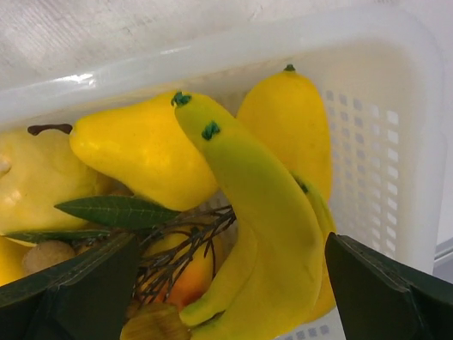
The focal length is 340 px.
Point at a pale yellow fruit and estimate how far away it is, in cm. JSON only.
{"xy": [22, 173], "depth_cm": 18.0}
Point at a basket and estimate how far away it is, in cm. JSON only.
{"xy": [373, 62], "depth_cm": 14.3}
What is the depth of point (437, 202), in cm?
17.2
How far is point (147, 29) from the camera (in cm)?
21.5
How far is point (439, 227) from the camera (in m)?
0.318
